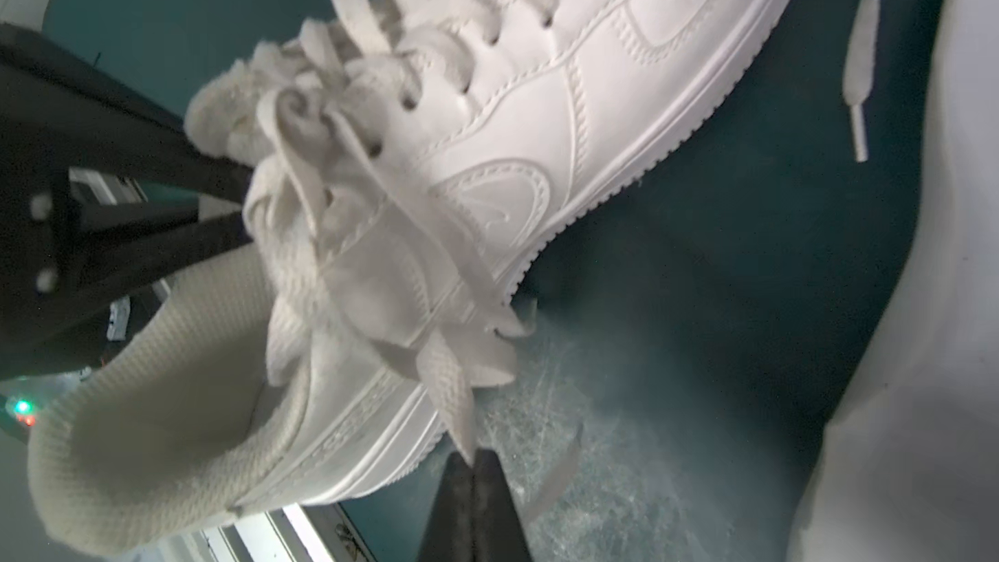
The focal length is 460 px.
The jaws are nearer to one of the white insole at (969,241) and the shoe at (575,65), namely the shoe.
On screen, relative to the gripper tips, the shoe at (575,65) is higher.
